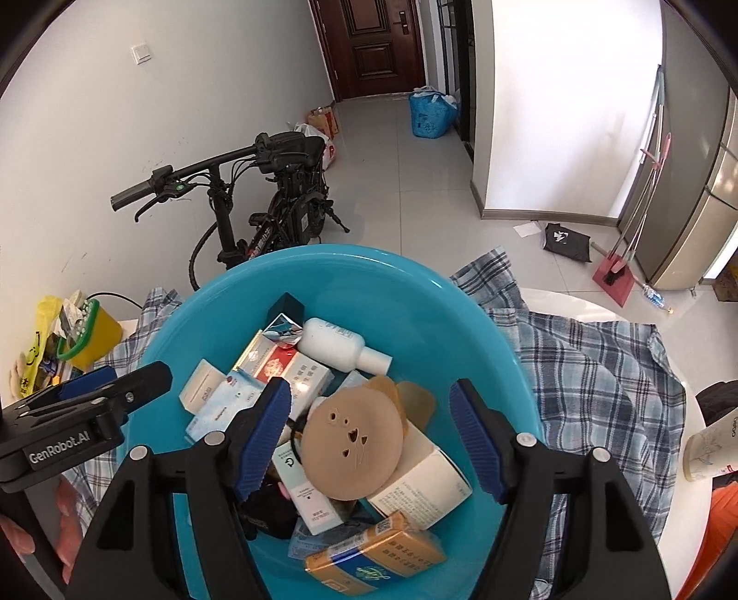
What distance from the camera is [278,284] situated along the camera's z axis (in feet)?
0.85

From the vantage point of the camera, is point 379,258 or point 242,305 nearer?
point 379,258

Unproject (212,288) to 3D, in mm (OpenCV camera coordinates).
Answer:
(-153, -20, 249)

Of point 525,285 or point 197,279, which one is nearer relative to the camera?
point 197,279

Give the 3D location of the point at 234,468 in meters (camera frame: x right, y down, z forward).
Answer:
(-0.037, 0.044, 0.063)

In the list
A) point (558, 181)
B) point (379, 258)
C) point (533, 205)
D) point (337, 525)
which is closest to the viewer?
point (337, 525)

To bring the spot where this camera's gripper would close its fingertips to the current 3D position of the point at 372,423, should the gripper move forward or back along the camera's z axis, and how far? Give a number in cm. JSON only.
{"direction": "forward", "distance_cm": 4.4}

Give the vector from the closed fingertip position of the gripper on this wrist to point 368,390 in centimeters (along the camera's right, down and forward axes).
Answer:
(0.0, 2.1, 6.5)

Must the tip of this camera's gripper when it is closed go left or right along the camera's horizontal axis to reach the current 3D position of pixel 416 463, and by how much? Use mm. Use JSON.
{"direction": "right", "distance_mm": 29}

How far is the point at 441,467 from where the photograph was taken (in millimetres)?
155

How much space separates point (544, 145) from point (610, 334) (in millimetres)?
1218

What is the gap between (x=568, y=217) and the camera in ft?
4.24

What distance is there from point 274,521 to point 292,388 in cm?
12.1

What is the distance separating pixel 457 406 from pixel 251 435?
7.5 centimetres

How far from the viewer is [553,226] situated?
1.24 meters

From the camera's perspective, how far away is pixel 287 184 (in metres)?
0.99

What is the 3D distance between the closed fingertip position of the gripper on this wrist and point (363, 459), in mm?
62

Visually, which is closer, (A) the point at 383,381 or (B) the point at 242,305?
(A) the point at 383,381

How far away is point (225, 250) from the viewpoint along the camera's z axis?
674mm

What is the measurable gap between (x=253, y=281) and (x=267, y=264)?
0.02m

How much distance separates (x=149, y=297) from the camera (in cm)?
39.5

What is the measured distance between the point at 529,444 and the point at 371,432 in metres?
0.12

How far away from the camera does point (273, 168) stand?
837 mm

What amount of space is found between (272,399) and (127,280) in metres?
0.94

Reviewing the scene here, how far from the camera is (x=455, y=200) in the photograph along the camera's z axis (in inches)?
60.22

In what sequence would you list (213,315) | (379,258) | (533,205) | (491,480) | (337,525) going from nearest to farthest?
(491,480) → (337,525) → (379,258) → (213,315) → (533,205)

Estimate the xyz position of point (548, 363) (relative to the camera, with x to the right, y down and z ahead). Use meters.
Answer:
(0.180, 0.054, 0.237)
